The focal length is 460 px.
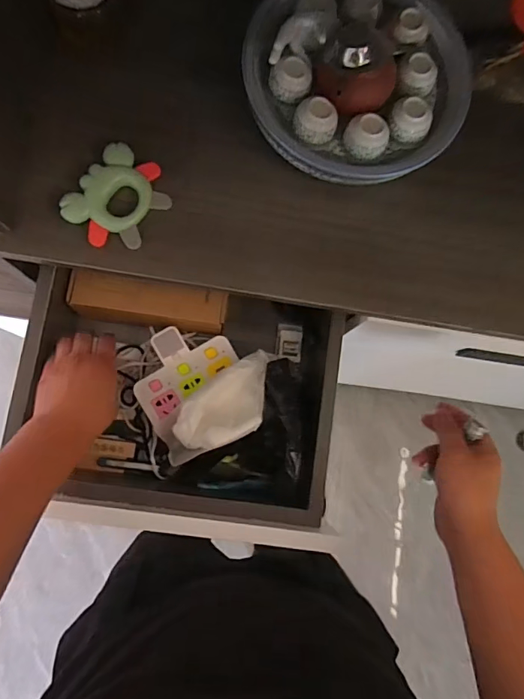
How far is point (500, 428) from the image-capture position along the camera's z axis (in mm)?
1556

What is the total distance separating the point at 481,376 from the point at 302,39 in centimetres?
130.4

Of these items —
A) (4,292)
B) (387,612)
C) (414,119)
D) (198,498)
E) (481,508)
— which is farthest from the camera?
(387,612)

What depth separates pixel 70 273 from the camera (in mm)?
578

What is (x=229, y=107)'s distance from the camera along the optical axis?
1.626ft

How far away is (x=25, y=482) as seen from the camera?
0.40m

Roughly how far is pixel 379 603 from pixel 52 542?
99.2 cm

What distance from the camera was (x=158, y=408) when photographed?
0.60 meters

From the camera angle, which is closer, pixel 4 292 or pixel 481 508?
pixel 481 508

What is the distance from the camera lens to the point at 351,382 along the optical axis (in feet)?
5.04

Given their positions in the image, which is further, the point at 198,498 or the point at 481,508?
the point at 198,498

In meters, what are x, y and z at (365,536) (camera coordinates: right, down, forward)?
(0.314, 0.568, 1.405)

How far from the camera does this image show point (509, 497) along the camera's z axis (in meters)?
1.57

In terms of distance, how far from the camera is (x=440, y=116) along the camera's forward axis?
1.660ft

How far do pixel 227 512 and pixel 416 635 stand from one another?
1.18m

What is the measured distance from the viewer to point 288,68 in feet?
1.55

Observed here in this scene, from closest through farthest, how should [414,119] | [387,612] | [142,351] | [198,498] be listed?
[414,119] → [198,498] → [142,351] → [387,612]

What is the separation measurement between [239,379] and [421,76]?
0.40 metres

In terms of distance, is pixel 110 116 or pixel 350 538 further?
pixel 350 538

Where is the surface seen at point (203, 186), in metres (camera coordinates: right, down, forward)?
(-0.064, -0.179, 0.507)

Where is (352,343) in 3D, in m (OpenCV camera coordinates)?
(0.289, -0.020, 1.475)

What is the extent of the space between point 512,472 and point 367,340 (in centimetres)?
67.8

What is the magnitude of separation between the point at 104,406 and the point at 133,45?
15.28 inches
